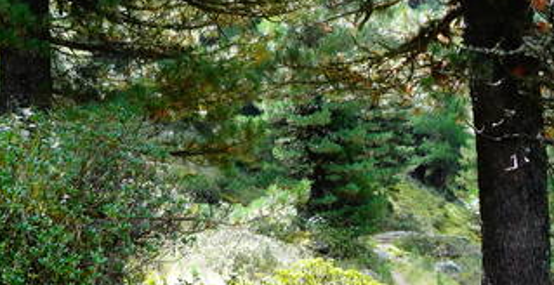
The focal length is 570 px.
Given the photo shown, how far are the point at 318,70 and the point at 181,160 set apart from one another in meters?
2.08

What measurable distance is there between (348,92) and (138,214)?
3.13m

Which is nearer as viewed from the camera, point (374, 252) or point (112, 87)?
point (112, 87)

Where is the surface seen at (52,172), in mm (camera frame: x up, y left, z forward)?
(-193, 1404, 3523)

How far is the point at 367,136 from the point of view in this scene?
1407 cm

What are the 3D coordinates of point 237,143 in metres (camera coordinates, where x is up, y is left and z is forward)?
(-0.02, 0.46, 6.50)

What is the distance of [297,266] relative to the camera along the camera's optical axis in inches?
299

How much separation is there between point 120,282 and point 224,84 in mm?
2558

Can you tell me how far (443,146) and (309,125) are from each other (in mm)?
16619

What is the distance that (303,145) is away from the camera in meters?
13.9

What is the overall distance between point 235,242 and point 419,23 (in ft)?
19.7

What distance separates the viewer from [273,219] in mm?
6460

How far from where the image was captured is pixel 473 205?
15.6 m

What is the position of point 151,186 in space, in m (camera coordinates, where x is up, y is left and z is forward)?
(-0.35, 0.98, 4.40)

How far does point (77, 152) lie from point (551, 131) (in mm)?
4700

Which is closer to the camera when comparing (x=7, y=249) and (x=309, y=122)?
(x=7, y=249)

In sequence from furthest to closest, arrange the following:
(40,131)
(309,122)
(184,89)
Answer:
(309,122), (184,89), (40,131)

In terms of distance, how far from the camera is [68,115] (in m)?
5.17

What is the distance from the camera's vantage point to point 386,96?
673 centimetres

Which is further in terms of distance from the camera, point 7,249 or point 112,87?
point 112,87

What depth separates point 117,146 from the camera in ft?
14.0

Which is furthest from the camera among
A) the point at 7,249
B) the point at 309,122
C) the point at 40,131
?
the point at 309,122

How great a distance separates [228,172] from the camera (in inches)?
275
